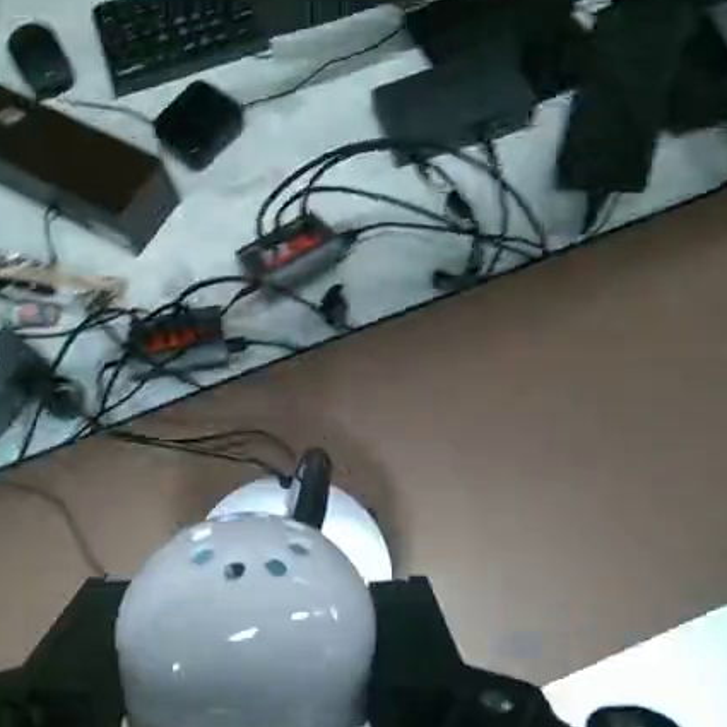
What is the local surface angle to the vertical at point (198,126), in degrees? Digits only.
87
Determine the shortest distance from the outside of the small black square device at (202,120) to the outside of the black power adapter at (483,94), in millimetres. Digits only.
135
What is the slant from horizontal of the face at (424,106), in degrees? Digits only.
4
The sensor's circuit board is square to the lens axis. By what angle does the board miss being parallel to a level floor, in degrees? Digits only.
22
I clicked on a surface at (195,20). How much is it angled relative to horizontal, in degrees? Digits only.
10
